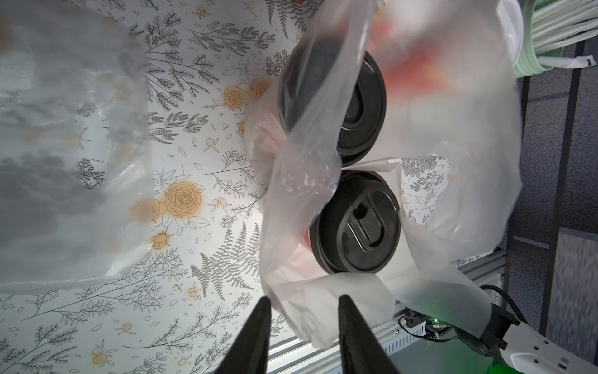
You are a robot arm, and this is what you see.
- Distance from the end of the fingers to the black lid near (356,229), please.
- 7.7 cm.
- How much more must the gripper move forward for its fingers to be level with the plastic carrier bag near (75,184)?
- 14.3 cm.
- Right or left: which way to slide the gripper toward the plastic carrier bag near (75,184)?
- Left.
